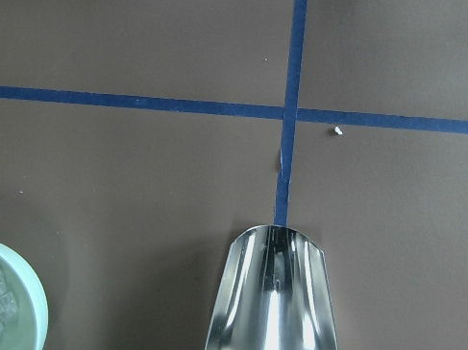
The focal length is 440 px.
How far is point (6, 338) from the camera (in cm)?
37.1
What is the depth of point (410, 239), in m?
0.349
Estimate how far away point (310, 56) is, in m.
0.354
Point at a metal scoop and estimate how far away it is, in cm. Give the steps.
Location: (271, 343)
Endpoints: (213, 312), (332, 312)
Apparent size = 332 - 213 = 119 px
Real size: about 9.1 cm
Depth = focal length * real size / apparent size = 440 * 9.1 / 119 = 33.6 cm
